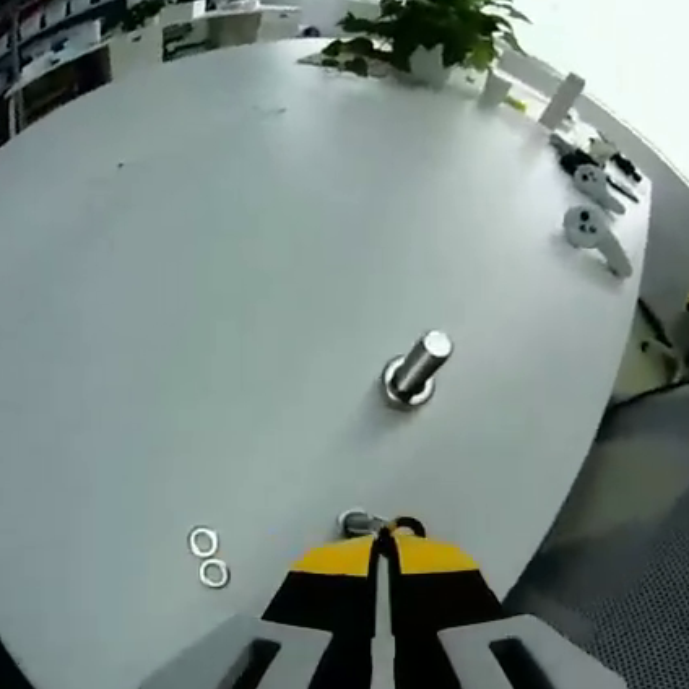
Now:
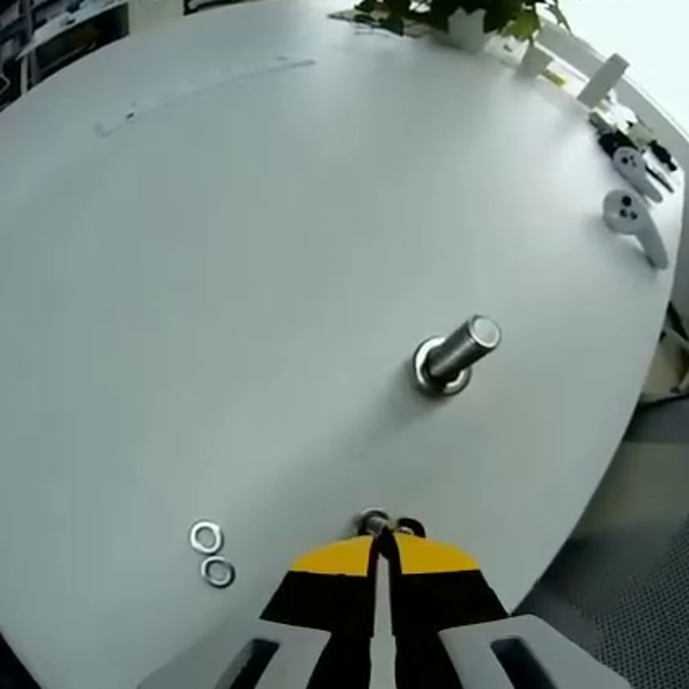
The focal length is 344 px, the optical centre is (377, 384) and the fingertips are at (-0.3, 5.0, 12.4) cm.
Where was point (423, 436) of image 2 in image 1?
[398, 445]
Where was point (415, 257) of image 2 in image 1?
[382, 286]
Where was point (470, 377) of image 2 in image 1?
[434, 389]
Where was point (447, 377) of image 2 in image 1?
[413, 390]
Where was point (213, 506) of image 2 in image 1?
[209, 513]
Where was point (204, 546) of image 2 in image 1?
[201, 550]
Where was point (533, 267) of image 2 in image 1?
[495, 286]
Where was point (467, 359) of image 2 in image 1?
[427, 371]
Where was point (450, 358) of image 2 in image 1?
[413, 371]
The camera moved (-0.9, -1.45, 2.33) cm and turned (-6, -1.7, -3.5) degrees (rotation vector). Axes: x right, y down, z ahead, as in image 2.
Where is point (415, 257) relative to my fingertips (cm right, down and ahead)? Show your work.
Match in image 1: (382, 286)
Lens distortion: too large to triangulate
Depth ≈ 23.9 cm
Right of the camera ≈ 2.7 cm
Down from the camera ≈ -9.3 cm
From the fingertips = (right, down, depth) - fingertips = (2.7, -9.3, 23.9) - (-0.3, 5.0, 12.4) = (3.0, -14.3, 11.5) cm
Is that point where the fingertips would close? no
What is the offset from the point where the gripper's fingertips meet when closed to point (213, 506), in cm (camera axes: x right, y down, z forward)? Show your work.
Match in image 1: (209, 513)
Lens distortion: significant, but it mostly cancels in the depth
Corrected for the turn = (209, 513) rotated by (6, 1.7, 3.5) degrees = (220, 462)
Shift in y = 462 - 506 = -44 px
Pixels from centre = 462 - 384 = 78 px
Depth = (focal length * move down - pixels from centre * move ahead) / shift = (344 * (-1.45) - 78 * 2.33) / (-44) = (-498.8 - 181.74) / (-44) = -680.54 / (-44) = 15.5 cm
Right of the camera ≈ -8.5 cm
Down from the camera ≈ 6.3 cm
From the fingertips = (right, down, depth) - fingertips = (-8.5, 6.3, 15.5) - (-0.3, 5.0, 12.4) = (-8.2, 1.3, 3.1) cm
Is that point where the fingertips would close? no
